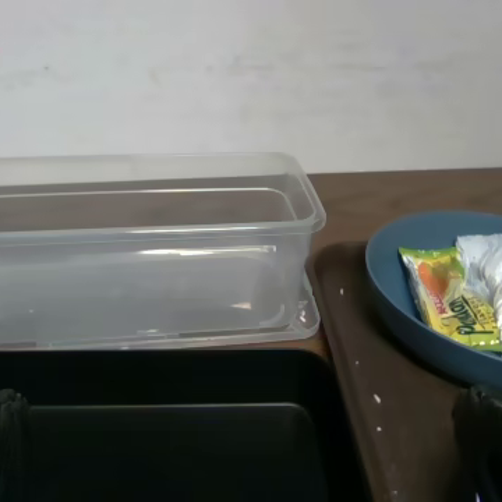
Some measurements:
**Question:** The gripper must shift which way to line up with the shallow black tray @ 191,424, left or right?
**Answer:** left

**Question:** Quick check: fingertips to the shallow black tray @ 191,424, along the approach axis, how far? Give it in centimeters. No need to be exact.
**Answer:** 14

**Question:** Tell me whether the hand should shift up or down, as the wrist camera sees it, to point at the shallow black tray @ 191,424.
**Answer:** down

